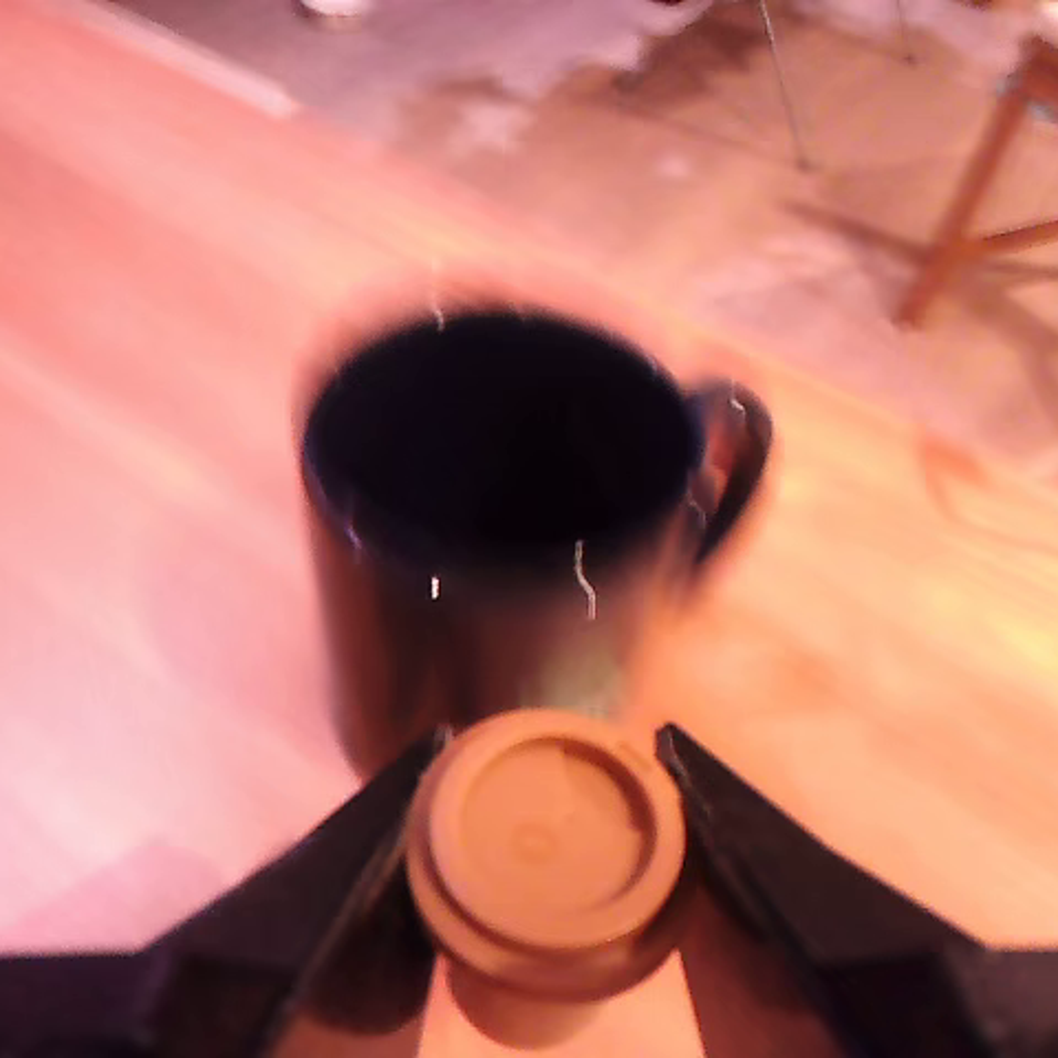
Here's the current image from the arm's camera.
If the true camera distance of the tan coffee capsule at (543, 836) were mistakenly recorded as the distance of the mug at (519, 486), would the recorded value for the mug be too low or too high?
too low
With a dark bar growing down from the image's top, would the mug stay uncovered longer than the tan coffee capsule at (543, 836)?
no
